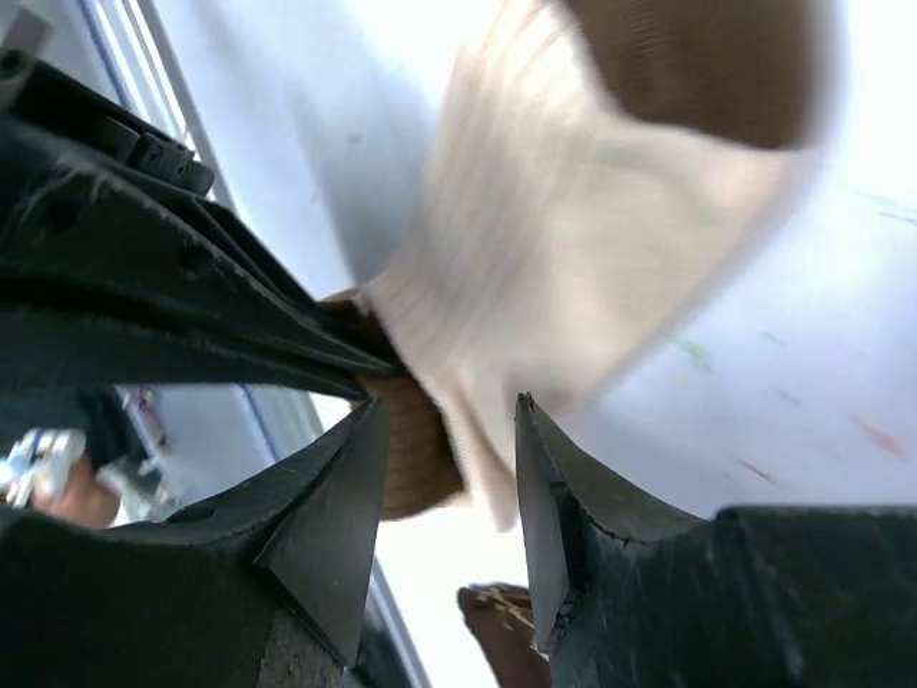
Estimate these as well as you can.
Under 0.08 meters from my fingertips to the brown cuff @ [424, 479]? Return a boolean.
true
